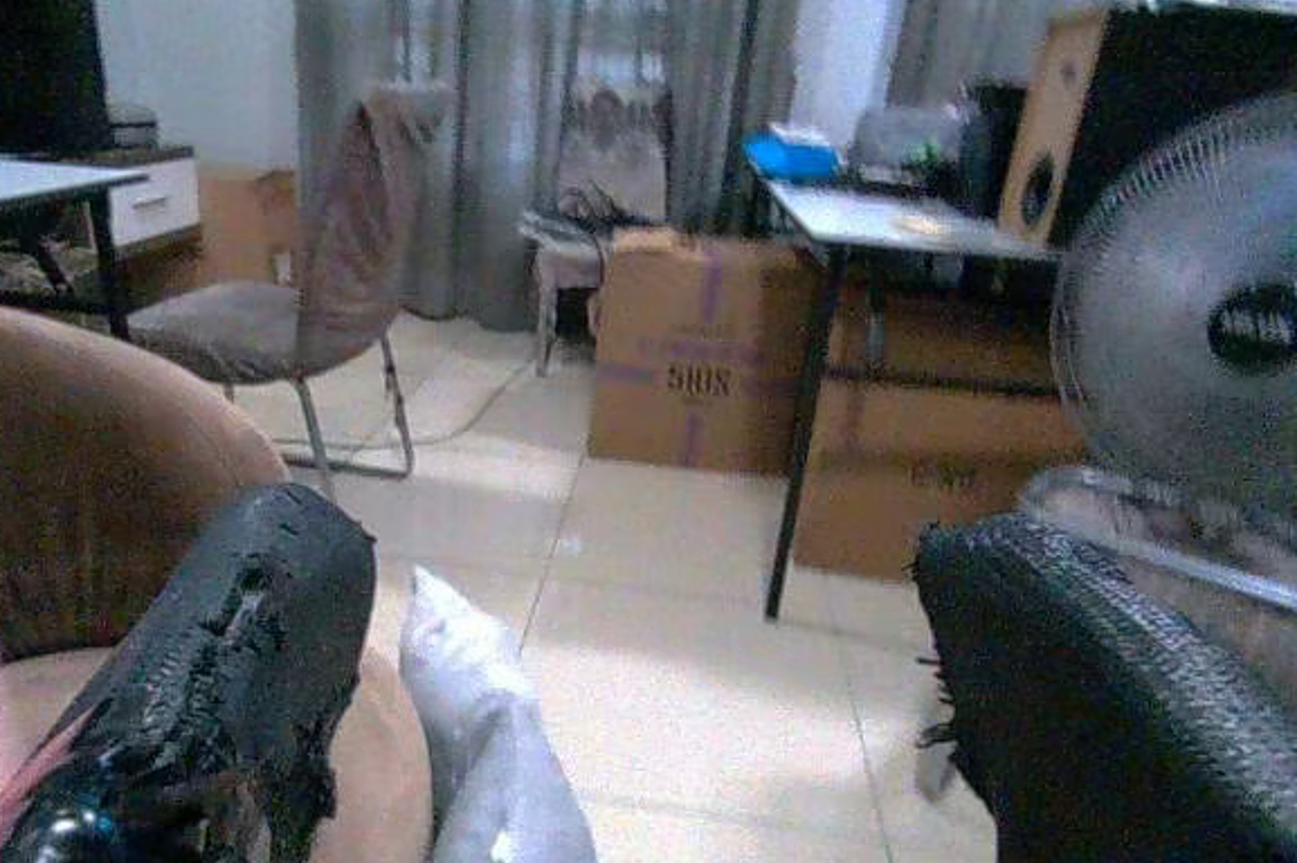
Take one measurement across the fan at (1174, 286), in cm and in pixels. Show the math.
True size ≈ 40.8 cm
Endpoints: (1174, 138), (1174, 484)
Size in the image = 484 - 138 = 346 px
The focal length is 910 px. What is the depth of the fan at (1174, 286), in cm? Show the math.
Depth = focal length · true size / size in the image = 910 · 40.8 / 346 = 107.3 cm
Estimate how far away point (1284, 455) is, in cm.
101.1
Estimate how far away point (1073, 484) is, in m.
1.260
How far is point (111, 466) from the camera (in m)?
0.842
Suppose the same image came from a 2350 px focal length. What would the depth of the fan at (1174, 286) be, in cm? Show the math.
Depth = focal length · true size / size in the image = 2350 · 40.8 / 346 = 277.1 cm
